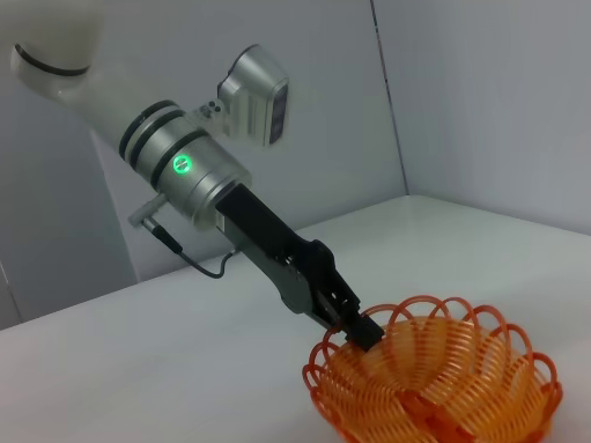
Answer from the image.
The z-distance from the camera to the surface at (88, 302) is thirty-three inches.
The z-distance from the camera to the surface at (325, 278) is eighteen inches.
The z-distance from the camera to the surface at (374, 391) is eighteen inches.
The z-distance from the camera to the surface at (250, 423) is twenty inches.
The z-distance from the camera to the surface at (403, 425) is seventeen inches.
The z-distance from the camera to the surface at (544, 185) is twenty-nine inches.
